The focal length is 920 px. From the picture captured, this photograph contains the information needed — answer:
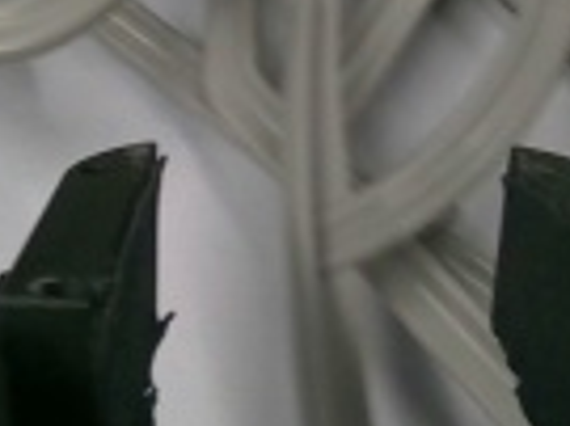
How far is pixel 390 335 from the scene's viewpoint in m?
0.161

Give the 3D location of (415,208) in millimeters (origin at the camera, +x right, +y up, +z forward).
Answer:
(19, 1, 135)

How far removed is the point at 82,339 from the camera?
70mm

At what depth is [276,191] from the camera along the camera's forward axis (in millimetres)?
172

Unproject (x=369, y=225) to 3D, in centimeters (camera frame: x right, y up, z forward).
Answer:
(1.2, -0.2, 13.4)

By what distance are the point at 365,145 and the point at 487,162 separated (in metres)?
0.040

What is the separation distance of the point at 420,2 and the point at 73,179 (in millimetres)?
97

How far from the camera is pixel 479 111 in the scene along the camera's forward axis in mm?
140

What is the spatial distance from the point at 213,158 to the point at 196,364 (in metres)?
0.040

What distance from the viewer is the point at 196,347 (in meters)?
0.162

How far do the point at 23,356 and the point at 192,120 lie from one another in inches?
4.41

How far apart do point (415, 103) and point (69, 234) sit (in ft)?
0.358

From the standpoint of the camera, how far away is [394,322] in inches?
6.35

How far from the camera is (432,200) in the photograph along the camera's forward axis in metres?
0.135

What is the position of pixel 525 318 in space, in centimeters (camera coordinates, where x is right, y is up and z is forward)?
(2.4, -1.0, 9.3)

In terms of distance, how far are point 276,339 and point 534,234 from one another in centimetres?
7.8

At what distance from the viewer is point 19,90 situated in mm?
183

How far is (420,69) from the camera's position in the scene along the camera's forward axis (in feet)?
0.589
